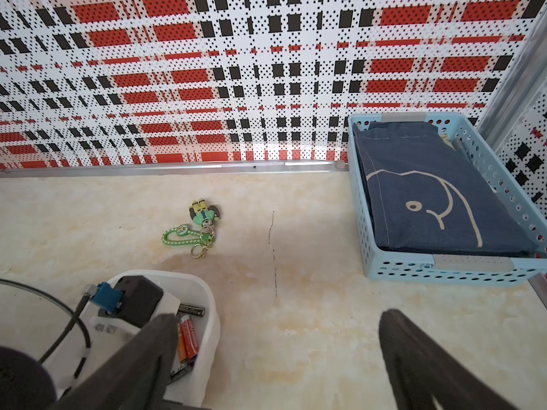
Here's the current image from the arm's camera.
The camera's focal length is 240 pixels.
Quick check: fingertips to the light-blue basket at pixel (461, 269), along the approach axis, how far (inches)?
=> 5.6 in
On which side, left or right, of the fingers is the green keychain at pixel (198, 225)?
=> left
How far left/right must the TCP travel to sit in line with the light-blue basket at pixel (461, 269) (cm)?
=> 20.8 cm to the right
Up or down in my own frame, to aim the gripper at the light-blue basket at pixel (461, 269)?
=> down
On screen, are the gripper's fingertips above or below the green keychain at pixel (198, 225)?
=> below
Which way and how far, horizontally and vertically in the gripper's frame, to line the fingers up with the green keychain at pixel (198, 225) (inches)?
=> 5.6 in to the left, 5.8 in down
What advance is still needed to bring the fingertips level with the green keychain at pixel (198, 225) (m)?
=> 0.298 m
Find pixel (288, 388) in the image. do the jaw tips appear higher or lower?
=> higher
